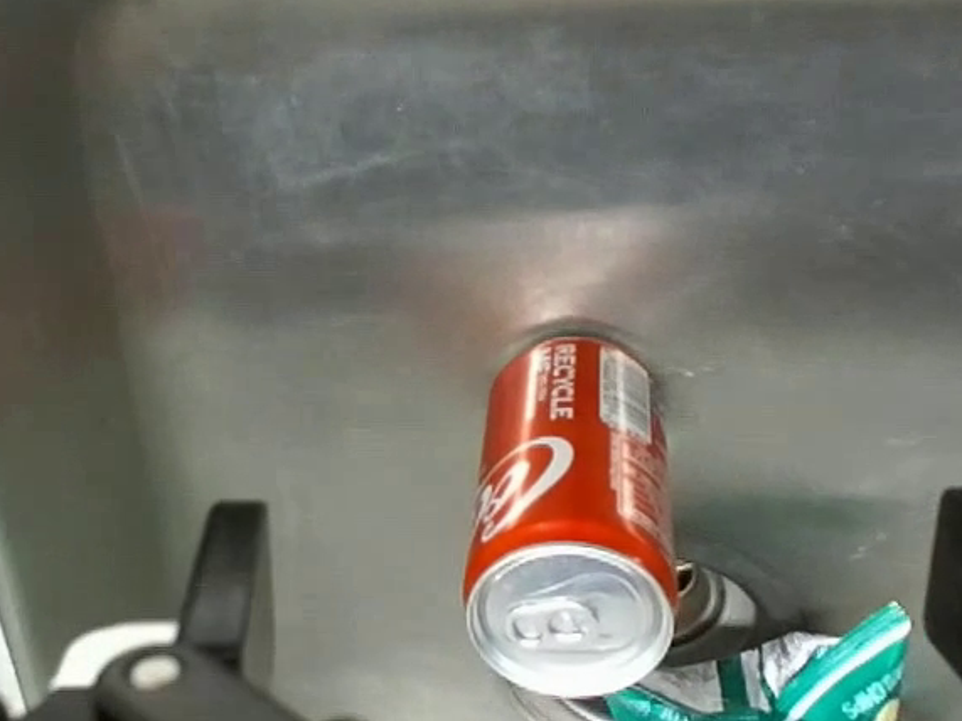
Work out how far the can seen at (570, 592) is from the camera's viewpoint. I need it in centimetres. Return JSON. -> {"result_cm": 31.9}
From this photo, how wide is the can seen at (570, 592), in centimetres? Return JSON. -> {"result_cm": 5.2}
